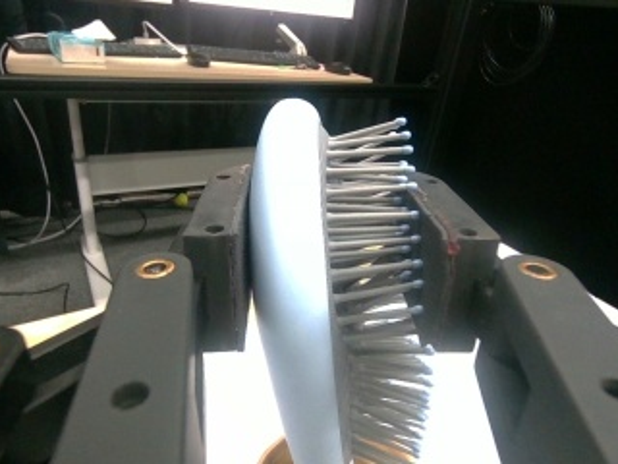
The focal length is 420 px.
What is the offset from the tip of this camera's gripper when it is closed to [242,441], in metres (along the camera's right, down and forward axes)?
(-0.046, 0.141, 0.162)

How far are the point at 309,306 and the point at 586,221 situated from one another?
129.0 centimetres

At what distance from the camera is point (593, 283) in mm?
1141

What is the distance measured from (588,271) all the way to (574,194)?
0.214 m

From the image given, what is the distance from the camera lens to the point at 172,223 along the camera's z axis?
1.900 meters

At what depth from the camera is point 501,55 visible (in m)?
1.299

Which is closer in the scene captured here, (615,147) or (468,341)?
(468,341)

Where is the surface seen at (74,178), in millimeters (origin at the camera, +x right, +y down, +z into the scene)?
(-806, -182, 1419)

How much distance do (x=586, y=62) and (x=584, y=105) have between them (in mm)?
107

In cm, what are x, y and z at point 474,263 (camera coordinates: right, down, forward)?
(3.3, 0.6, 8.5)

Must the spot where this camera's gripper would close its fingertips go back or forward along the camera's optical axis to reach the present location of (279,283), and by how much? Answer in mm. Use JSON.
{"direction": "back", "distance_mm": 19}

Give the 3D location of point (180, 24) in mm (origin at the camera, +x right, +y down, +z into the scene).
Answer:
(-450, -727, 1453)

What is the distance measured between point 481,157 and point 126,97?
43.22 inches

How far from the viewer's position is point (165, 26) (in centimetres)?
142.7

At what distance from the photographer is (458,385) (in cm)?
33.5

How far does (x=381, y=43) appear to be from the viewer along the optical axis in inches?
74.52

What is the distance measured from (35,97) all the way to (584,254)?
1372mm

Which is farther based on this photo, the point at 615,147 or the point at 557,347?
the point at 615,147

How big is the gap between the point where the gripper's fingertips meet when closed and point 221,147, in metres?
1.707

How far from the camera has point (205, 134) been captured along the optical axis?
168.4 cm

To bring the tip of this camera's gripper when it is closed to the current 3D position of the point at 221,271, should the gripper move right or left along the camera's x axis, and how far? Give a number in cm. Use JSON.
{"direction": "left", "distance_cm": 2.0}

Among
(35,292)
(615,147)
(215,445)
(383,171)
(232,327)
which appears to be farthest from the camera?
(35,292)

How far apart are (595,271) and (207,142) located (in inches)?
55.03

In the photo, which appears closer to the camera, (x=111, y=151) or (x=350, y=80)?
(x=350, y=80)

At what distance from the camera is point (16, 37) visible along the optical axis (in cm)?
110.1

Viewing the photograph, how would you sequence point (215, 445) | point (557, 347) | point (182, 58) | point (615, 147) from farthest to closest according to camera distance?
1. point (182, 58)
2. point (615, 147)
3. point (215, 445)
4. point (557, 347)

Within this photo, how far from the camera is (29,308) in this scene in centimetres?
132.0
